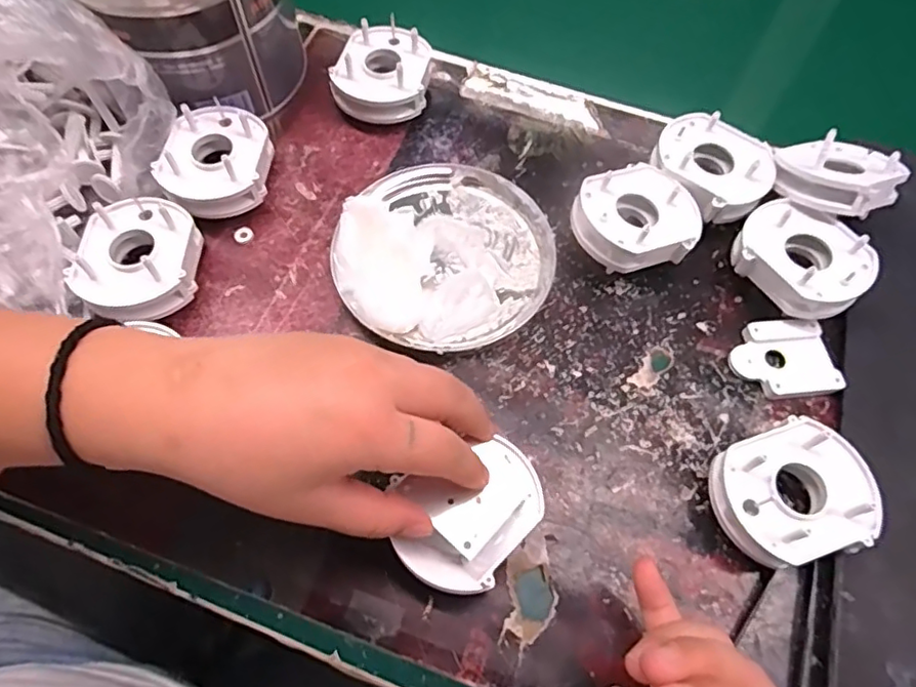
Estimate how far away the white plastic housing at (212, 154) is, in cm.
36.7
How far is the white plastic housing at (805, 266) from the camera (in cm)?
34.3
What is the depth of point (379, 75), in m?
0.390
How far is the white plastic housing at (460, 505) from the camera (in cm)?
25.9
